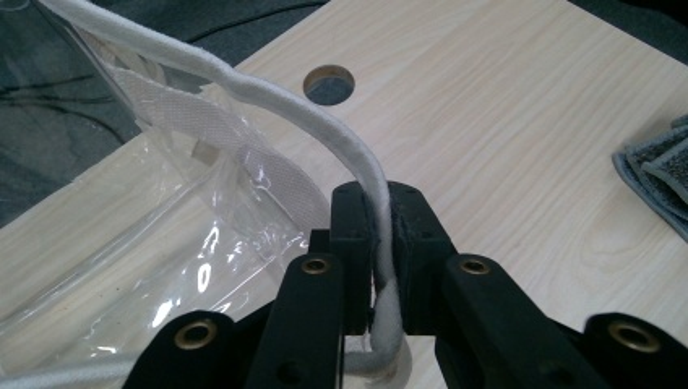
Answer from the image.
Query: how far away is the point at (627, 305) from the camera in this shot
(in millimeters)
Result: 249 millimeters.
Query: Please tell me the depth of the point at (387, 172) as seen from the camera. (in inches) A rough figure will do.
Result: 12 inches.
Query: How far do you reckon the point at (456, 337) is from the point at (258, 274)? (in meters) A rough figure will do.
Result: 0.23 meters.
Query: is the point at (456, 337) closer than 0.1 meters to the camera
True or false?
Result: True.
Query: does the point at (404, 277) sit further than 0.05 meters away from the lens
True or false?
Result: True.
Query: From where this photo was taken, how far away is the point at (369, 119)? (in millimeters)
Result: 320 millimeters.
